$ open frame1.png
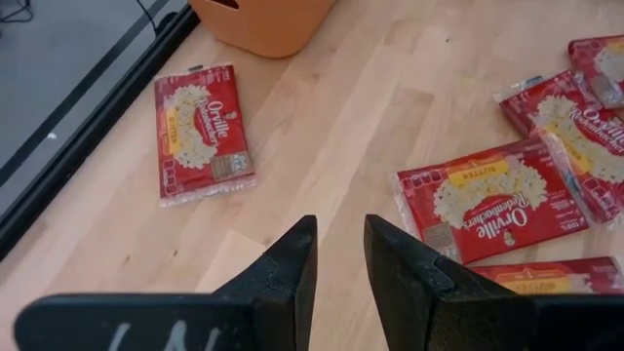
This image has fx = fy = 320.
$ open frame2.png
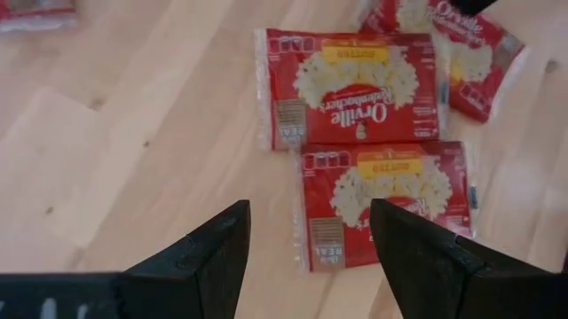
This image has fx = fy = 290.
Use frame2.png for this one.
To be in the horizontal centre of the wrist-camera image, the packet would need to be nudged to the right.
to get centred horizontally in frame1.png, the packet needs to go left.
